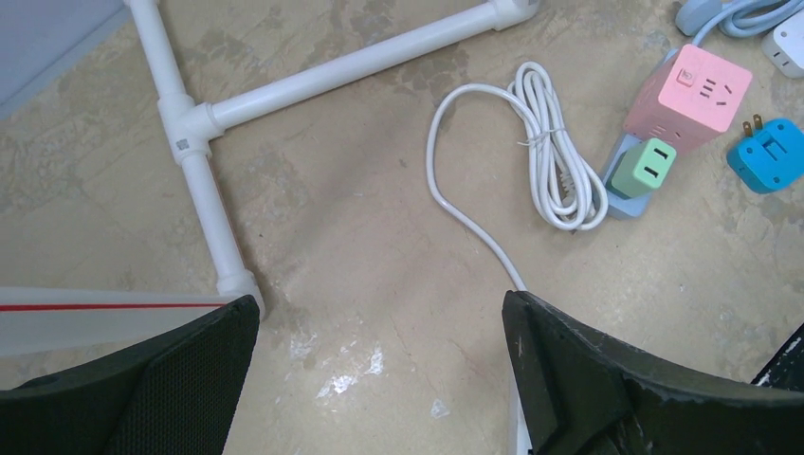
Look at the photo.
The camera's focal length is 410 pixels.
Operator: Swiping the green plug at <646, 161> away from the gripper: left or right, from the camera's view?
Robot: right
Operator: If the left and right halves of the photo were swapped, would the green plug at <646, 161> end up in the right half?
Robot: no
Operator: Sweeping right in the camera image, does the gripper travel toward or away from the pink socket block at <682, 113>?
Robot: toward
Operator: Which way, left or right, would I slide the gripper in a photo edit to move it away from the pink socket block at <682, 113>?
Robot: left
